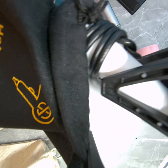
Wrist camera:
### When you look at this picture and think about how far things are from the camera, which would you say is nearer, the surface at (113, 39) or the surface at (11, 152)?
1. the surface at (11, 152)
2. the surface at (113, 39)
2.

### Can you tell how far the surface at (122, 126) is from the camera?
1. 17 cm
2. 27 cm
2.

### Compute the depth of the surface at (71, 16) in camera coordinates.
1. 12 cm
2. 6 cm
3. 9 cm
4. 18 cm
2.

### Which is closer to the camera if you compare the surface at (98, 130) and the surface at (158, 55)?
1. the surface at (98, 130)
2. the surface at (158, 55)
2.

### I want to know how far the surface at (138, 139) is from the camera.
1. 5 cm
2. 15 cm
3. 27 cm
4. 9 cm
3.

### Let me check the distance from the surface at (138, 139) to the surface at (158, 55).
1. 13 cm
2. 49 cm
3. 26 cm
3.

